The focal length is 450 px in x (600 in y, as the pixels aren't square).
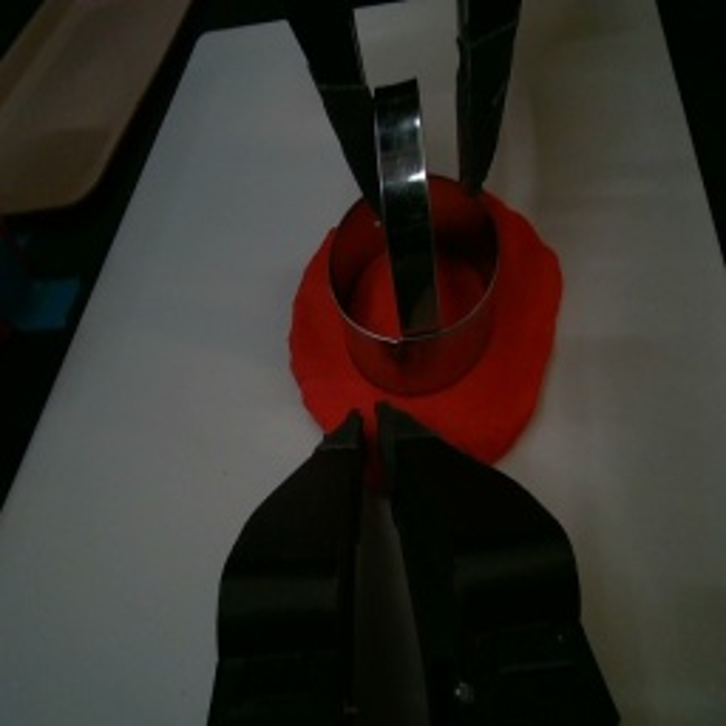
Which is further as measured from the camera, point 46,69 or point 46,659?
point 46,69

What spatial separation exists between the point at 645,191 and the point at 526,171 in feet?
0.155

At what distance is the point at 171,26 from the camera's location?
295 mm

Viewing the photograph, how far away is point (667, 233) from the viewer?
0.171m

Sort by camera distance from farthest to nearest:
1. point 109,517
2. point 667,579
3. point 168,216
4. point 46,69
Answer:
point 46,69
point 168,216
point 109,517
point 667,579

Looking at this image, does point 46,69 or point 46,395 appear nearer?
point 46,395

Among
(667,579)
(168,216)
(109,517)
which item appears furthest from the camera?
(168,216)

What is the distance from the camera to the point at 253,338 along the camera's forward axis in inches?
7.45

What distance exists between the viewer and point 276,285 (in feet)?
0.649

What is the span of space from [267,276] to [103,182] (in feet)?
0.418

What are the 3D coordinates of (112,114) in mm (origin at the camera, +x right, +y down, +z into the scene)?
(-158, -118, 275)

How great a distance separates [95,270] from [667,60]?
28.8 cm

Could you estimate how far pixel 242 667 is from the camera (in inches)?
2.72

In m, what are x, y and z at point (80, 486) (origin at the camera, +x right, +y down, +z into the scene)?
(-0.114, 0.036, 0.177)

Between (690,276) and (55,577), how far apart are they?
250 millimetres

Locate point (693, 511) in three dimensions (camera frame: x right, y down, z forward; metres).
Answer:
(0.099, 0.033, 0.132)

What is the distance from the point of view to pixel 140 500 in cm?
16.9

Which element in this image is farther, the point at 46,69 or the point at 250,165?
the point at 46,69

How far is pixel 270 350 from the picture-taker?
0.607ft

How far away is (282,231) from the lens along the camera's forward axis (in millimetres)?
210

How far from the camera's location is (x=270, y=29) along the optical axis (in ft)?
0.905

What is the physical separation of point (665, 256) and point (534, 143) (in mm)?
67

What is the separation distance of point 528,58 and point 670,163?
0.079 m
